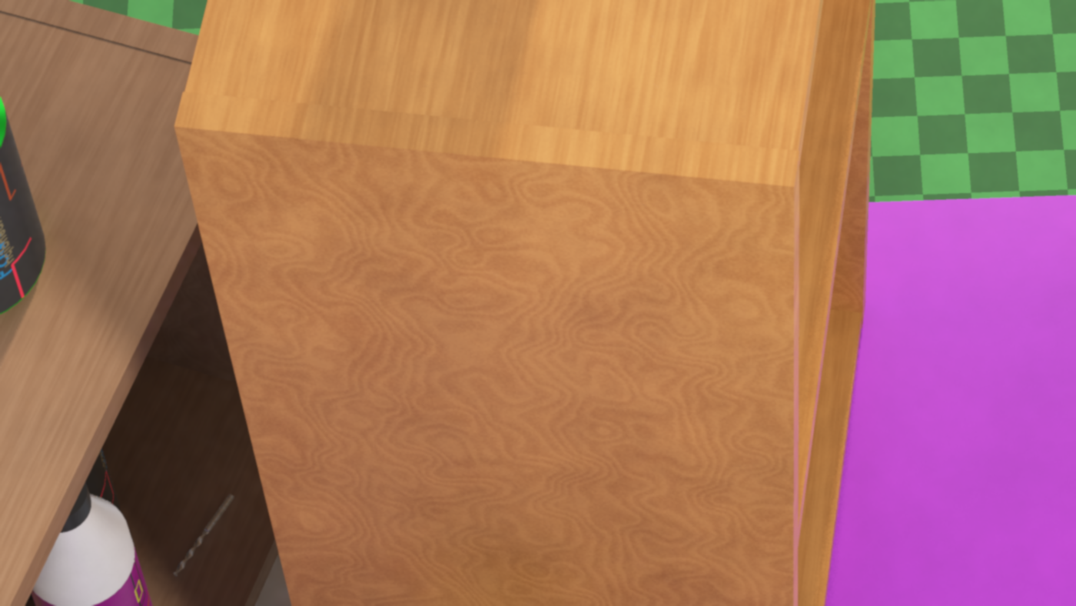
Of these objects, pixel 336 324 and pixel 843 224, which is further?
pixel 843 224

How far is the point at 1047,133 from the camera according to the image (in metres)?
3.221

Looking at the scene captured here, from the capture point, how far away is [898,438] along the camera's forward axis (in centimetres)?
198.7

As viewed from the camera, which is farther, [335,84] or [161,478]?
[161,478]

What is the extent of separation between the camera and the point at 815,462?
196.2cm

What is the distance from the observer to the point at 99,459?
1901mm

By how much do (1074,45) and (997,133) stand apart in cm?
11.7

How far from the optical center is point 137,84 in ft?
5.724

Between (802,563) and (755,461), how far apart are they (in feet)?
1.373

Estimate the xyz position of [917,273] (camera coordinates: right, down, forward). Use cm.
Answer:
(20.9, -1.6, 204.2)

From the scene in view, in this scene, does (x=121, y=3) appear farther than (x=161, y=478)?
Yes

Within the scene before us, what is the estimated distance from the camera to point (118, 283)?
1.685m

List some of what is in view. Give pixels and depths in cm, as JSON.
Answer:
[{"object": "bottle", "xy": [92, 561], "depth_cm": 181.0}]

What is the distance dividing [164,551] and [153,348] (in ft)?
0.393

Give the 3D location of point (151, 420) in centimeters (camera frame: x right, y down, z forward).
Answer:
(-20.9, 6.3, 200.0)

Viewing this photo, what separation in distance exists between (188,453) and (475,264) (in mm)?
594

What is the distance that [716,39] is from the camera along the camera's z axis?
138.4cm

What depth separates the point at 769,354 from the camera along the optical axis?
1.448 meters
